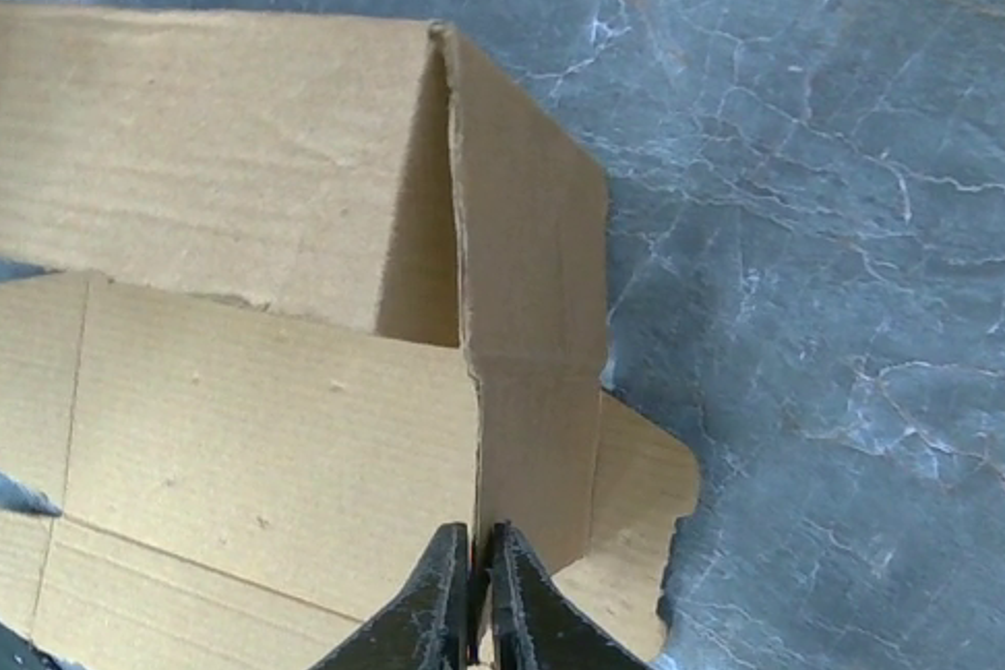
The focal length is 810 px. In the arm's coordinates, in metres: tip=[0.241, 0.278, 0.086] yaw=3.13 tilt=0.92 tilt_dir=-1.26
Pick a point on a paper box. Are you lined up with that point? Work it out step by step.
Paper box: pixel (309, 344)
Going straight down, the gripper lands at: (562, 516)
Error right in the picture ≈ -0.087 m
Error up in the picture ≈ 0.048 m
Picture right, in the arm's axes = (cos(yaw), sin(yaw)) = (cos(3.13), sin(3.13)) = (-1.000, 0.012)
Picture up, in the arm's axes = (-sin(yaw), cos(yaw)) = (-0.012, -1.000)
Move = error right · picture right + error up · picture up = -0.087 · (-1.000, 0.012) + 0.048 · (-0.012, -1.000) = (0.086, -0.049) m
Target = tip + move = (0.241, 0.278) + (0.086, -0.049) = (0.327, 0.229) m
Distance to move = √(0.086² + (-0.049)²) = 0.099 m
Lined up (within 0.02 m)? 0.099 ≥ 0.02, so no
